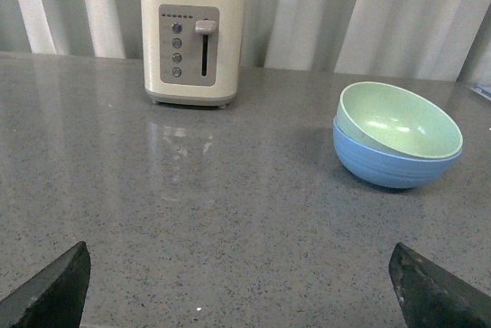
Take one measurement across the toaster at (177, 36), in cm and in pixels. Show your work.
Real size ~ 14.1 cm
Endpoints: (142, 34), (240, 41)
Size in the image = sqrt((240 - 142)**2 + (41 - 34)**2) = 98 px
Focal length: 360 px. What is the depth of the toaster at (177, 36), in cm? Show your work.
Distance from the camera = focal length * real size / size in the image = 360 * 14.1 / 98 = 51.8 cm
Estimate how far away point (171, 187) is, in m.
0.387
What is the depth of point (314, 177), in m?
0.414
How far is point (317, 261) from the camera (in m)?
0.301
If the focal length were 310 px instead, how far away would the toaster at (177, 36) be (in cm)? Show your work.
Distance from the camera = focal length * real size / size in the image = 310 * 14.1 / 98 = 44.6 cm
